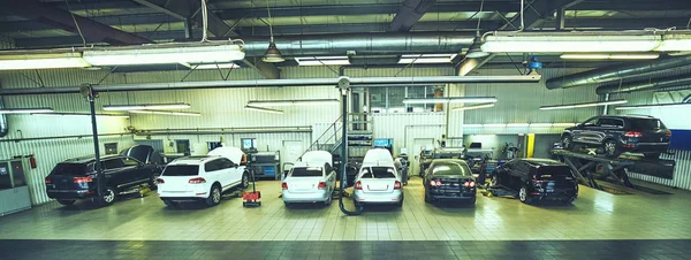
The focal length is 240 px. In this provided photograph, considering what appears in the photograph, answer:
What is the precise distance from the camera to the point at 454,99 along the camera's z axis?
8016 millimetres

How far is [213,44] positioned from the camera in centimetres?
343

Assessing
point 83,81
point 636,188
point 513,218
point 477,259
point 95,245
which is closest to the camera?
point 477,259

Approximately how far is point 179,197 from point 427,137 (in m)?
9.62

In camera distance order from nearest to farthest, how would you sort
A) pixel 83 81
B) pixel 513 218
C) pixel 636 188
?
pixel 513 218
pixel 636 188
pixel 83 81

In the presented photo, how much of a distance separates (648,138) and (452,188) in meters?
6.48

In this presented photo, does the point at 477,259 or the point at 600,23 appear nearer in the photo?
the point at 477,259

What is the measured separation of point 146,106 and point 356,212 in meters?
7.91

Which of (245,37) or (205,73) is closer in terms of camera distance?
(245,37)

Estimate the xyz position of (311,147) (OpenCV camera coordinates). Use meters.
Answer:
(-1.55, 0.81, 10.80)

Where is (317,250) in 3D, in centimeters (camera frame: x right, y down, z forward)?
(-54, 229, 452)

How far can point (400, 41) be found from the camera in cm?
609

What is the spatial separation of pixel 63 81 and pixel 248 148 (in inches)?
308

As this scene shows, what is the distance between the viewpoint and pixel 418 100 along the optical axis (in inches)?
332

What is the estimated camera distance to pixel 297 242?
4848mm

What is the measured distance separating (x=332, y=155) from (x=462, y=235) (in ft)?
19.0

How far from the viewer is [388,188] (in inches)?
241

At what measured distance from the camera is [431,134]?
35.9 feet

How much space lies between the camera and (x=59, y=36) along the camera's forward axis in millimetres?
7965

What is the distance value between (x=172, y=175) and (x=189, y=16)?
4265 millimetres

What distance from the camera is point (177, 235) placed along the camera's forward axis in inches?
207

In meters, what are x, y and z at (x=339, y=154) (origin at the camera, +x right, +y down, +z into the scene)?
(-0.28, 1.08, 10.37)

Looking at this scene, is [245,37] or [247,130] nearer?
[245,37]
